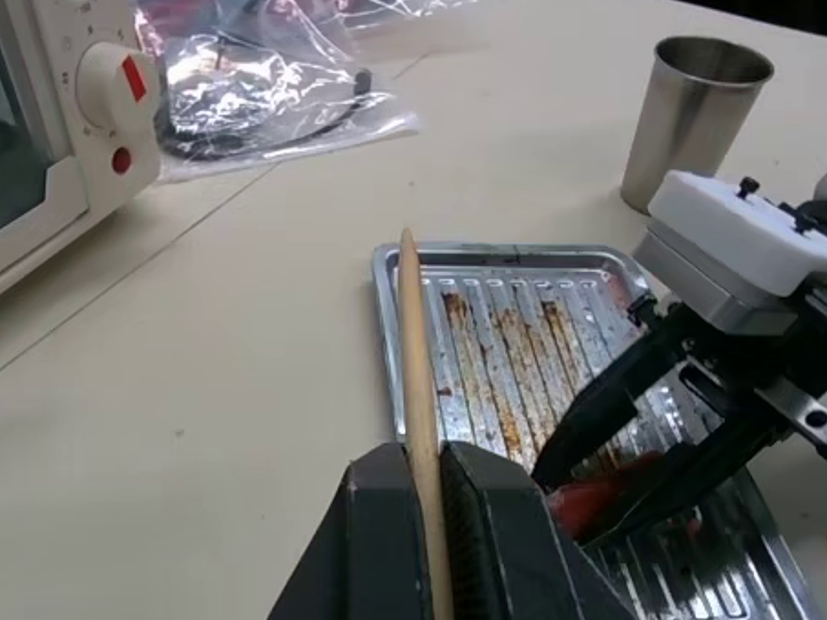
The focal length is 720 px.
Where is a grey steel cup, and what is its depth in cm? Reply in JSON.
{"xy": [705, 88], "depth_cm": 36.1}
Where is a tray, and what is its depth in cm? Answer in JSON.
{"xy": [526, 318], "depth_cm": 33.4}
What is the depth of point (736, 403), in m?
0.232
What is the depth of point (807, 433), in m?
0.214
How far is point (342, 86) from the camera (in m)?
0.474
